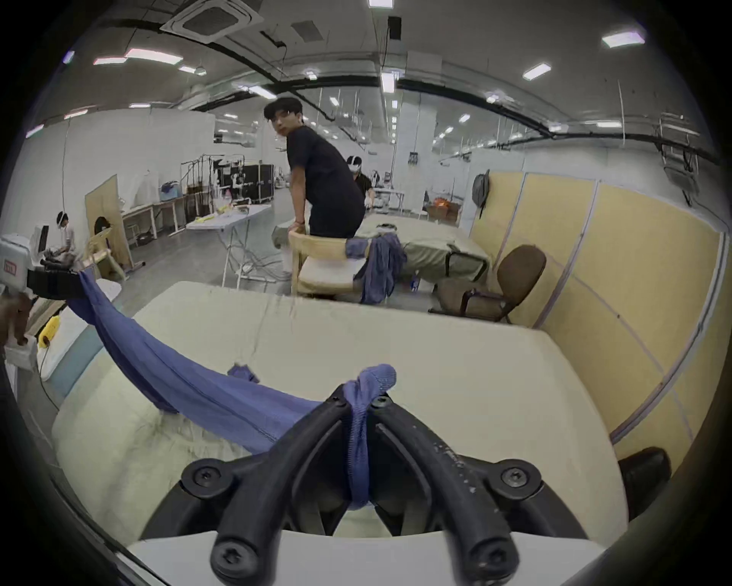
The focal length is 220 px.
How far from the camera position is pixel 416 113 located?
14.273 ft

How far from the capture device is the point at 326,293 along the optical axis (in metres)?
1.182

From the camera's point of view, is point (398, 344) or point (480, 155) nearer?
point (398, 344)

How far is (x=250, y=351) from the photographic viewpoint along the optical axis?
612 millimetres

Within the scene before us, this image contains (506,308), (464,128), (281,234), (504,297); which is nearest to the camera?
(504,297)

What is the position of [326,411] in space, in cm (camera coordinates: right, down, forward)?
(-1.7, 4.9, 8.1)

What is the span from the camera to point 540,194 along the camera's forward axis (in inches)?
51.94

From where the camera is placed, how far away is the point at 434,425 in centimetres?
46.5

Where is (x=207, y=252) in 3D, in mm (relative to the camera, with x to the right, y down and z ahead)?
(-2234, -577, 2478)

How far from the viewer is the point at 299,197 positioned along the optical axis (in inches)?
40.43

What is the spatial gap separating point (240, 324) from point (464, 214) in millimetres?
3508

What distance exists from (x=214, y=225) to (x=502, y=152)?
3.430 m

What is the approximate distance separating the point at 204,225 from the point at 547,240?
2.443m

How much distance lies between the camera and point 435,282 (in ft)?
6.288

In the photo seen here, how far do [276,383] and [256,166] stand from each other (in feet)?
21.488

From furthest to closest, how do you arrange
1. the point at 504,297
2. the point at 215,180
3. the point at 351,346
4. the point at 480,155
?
the point at 215,180
the point at 480,155
the point at 504,297
the point at 351,346

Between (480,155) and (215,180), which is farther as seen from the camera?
(215,180)

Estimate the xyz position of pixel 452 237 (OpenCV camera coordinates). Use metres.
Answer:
(0.894, -0.586, 2.092)

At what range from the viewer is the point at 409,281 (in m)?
1.982

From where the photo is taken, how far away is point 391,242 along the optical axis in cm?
101.4

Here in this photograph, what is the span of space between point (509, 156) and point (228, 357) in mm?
3528

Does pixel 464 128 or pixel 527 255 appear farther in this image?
pixel 464 128

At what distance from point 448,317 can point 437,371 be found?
1.055 feet
